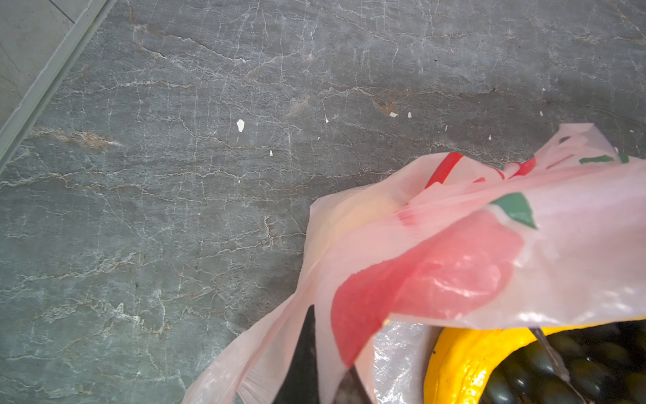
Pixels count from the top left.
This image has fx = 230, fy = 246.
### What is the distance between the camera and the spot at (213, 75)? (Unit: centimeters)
19 cm

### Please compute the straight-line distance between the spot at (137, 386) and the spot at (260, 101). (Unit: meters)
0.21 m

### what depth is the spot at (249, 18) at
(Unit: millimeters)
205 mm

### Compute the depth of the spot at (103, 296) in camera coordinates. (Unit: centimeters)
16 cm

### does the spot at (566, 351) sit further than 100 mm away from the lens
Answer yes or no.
yes

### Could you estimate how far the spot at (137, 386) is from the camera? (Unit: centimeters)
15 cm

